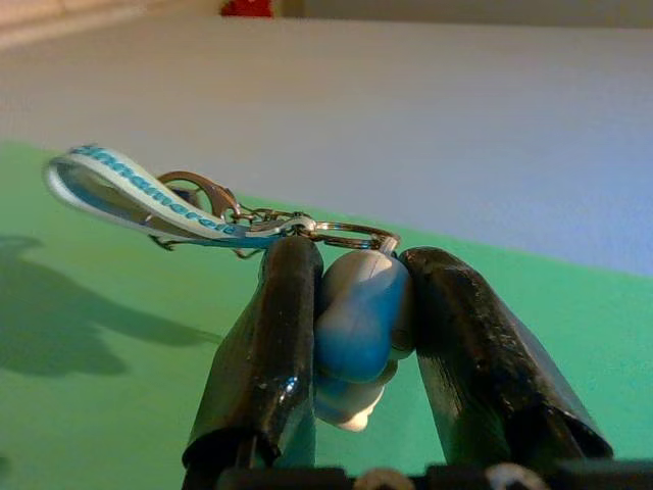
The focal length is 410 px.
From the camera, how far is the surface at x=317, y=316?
Roughly 8.1 cm.
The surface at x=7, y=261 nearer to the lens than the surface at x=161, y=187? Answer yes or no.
No.
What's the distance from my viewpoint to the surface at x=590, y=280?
Roughly 22.0 cm.
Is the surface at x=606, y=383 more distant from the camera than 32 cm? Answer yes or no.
No.
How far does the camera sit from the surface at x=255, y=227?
Roughly 10.8 cm.
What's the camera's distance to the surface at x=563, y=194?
Roughly 29.4 cm.
